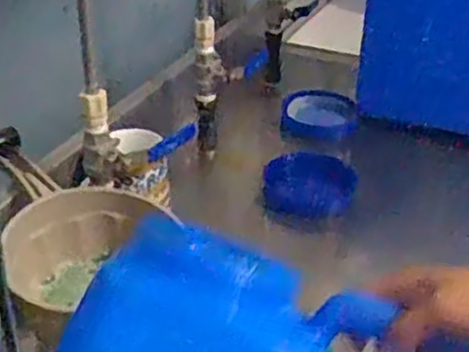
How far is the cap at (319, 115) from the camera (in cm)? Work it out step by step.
Endpoints: (280, 114), (357, 116)
Real span ≈ 12.1 cm
Apparent span = √((357 − 280)² + (116 − 114)²) = 77 px
Focal length ≈ 670 px
Depth = focal length × real span / apparent span = 670 × 12.1 / 77 = 105.3 cm
